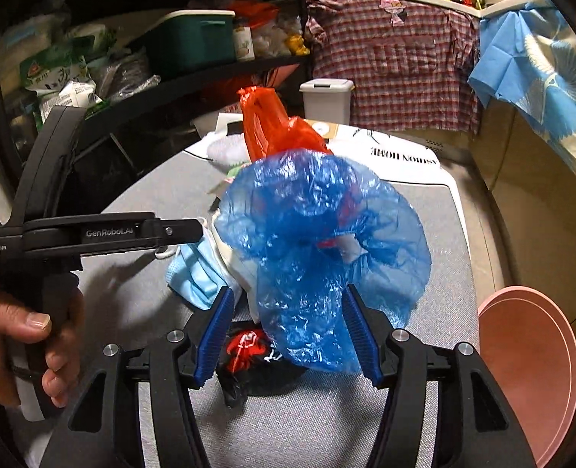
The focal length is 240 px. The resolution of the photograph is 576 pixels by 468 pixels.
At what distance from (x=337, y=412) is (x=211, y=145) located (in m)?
0.387

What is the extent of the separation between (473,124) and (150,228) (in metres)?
1.142

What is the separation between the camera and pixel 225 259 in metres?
0.163

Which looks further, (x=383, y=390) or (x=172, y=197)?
(x=172, y=197)

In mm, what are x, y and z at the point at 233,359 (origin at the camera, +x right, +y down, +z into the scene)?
(-32, 74, 123)

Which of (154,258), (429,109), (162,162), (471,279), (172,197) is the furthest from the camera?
(429,109)

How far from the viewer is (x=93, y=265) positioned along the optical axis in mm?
205

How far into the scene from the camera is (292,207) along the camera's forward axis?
9.6 cm

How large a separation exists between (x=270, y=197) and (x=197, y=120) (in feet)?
1.763

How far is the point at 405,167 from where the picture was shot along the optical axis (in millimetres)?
293

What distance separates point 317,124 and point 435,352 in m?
0.385

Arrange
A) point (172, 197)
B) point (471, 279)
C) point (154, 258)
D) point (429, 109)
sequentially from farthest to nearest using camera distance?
point (429, 109), point (172, 197), point (154, 258), point (471, 279)

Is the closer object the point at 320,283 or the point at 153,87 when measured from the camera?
the point at 320,283

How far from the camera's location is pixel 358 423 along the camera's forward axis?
10.0 centimetres

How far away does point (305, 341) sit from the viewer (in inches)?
4.25

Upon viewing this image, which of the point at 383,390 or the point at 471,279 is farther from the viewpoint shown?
the point at 471,279

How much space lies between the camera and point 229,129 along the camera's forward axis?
1.378 ft

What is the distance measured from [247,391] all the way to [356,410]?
6.8 centimetres

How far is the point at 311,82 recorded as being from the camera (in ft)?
2.698

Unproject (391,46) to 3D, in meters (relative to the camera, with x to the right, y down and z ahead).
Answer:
(0.435, -0.789, 0.679)

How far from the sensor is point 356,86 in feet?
2.874

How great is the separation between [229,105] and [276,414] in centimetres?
68.6

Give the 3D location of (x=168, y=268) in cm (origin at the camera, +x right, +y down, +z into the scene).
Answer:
(-10.6, 3.0, 18.8)
